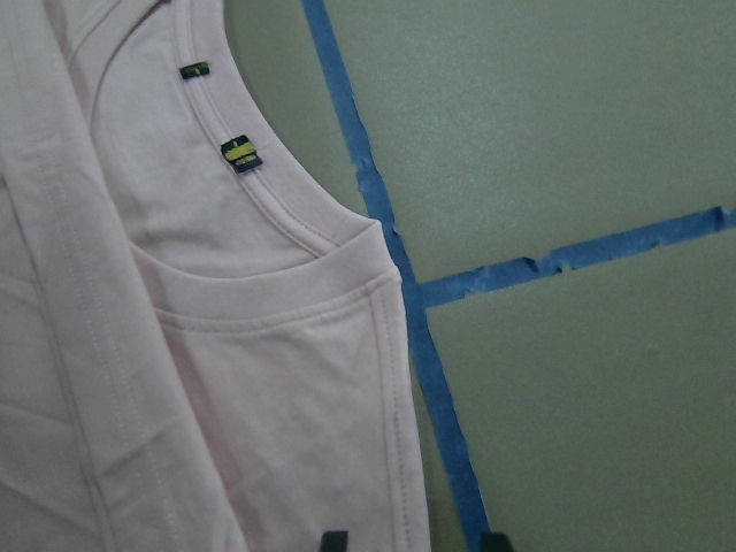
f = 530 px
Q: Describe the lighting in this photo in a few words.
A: Dim and fairly even
Q: depth of the surface at (595, 231)
A: 20.5 cm
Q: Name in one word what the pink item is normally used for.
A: Wearing
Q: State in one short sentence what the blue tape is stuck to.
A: The blue tape is on the greenish-grey surface.
